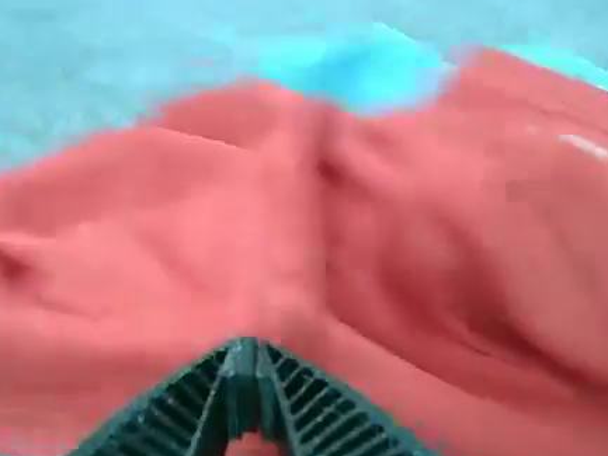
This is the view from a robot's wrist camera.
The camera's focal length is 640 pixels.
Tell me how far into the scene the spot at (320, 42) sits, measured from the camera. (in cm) Roughly 26.8 centimeters
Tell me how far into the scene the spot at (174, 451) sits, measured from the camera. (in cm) Roughly 9.3 centimeters
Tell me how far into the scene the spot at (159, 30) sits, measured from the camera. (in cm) Roughly 27.3 centimeters
